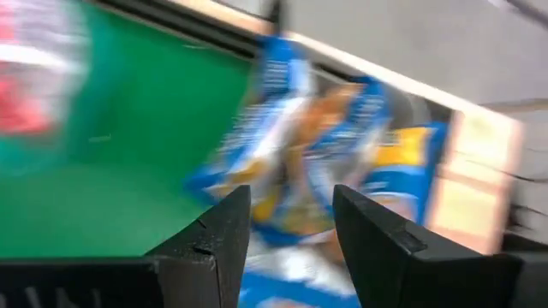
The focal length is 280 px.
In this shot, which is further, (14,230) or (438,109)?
(438,109)

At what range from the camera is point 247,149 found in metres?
0.187

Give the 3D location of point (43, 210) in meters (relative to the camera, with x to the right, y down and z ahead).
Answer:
(-0.201, 0.050, 0.243)

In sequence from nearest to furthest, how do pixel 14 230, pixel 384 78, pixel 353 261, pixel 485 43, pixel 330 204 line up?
pixel 353 261, pixel 330 204, pixel 14 230, pixel 384 78, pixel 485 43

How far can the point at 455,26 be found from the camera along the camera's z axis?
1295 mm

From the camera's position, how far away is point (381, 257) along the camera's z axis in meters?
0.070

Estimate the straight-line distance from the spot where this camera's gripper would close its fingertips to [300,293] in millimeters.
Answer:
81

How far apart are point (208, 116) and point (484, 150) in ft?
1.085

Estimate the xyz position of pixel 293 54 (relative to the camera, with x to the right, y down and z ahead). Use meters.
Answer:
(0.015, -0.071, 0.199)

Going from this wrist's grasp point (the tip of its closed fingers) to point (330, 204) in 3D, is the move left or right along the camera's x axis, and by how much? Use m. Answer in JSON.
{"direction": "right", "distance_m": 0.026}

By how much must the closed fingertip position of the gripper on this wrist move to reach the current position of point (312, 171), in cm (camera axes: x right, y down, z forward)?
(1.6, -0.7, 7.0)

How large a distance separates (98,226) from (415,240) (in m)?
0.271

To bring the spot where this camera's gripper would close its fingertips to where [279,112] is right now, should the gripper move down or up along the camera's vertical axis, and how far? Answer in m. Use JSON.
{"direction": "up", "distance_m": 0.047}

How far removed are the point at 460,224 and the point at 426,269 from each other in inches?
13.49

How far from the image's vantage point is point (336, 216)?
0.333 feet

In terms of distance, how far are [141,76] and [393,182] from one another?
0.238 meters

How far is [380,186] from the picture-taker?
0.192 metres

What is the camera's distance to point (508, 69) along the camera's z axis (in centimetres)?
132.8

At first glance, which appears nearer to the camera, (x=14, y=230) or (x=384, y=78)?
(x=14, y=230)

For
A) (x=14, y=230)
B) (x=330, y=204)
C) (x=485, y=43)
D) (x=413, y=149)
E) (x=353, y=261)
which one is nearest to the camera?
(x=353, y=261)

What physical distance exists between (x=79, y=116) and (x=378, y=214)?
273mm

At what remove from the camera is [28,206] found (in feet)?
0.792

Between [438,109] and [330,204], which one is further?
[438,109]

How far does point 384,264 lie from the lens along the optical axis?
6.9 cm

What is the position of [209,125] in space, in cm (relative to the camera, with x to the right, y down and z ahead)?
(-6.1, -2.8, 27.3)

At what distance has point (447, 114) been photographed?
313 millimetres

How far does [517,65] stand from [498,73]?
12.2 cm
